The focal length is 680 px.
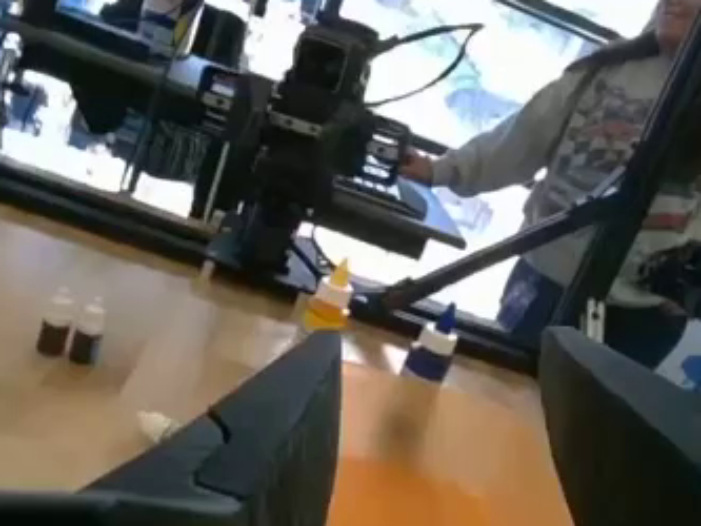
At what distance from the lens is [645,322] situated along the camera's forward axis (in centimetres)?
144.2

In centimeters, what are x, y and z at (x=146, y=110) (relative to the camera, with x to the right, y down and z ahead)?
(-31.0, -23.2, 103.2)

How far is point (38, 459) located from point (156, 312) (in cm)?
23.8

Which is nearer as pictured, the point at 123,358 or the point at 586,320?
the point at 123,358

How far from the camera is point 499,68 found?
325.9 centimetres

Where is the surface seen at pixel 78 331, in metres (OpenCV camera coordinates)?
(-0.190, 0.048, 0.480)

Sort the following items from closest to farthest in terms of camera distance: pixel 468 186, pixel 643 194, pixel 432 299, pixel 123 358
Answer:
1. pixel 123 358
2. pixel 643 194
3. pixel 432 299
4. pixel 468 186

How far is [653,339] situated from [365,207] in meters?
0.799

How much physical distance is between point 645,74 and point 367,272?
0.808 metres

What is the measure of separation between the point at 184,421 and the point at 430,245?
666 mm

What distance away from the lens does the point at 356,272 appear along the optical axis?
2.769 feet

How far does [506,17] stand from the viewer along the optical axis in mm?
3195

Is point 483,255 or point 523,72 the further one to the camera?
point 523,72

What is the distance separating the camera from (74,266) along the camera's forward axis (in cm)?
63.5

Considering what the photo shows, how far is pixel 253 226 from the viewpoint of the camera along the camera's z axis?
29.19 inches

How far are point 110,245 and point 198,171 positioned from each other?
0.381 m

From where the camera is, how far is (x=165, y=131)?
1.065m

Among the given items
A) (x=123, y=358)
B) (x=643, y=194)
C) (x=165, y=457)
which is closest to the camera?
(x=165, y=457)

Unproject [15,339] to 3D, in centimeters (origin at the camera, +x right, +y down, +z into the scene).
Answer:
(-23.5, 5.4, 48.3)

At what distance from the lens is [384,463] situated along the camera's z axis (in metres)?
0.506

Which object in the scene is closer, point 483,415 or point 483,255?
point 483,415

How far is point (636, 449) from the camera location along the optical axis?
72mm

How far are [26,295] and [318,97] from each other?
29.0cm
